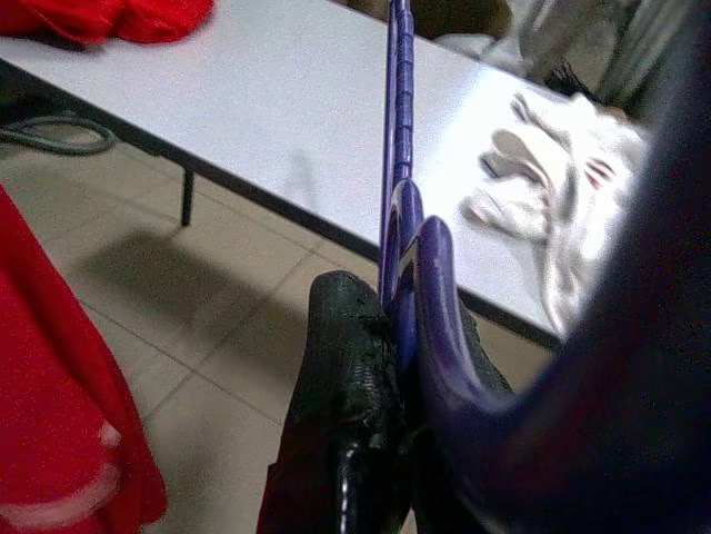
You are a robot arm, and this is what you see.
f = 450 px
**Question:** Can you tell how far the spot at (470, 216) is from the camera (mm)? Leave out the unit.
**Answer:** 376

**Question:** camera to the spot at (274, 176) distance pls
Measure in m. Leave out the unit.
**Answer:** 0.345

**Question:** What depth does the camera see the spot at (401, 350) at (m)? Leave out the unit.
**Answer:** 0.076

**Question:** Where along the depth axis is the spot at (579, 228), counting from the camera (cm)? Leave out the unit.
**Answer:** 33.6

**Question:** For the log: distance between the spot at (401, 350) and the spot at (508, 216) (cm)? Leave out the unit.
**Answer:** 31.7

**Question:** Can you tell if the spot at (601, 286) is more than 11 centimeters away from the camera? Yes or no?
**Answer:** no

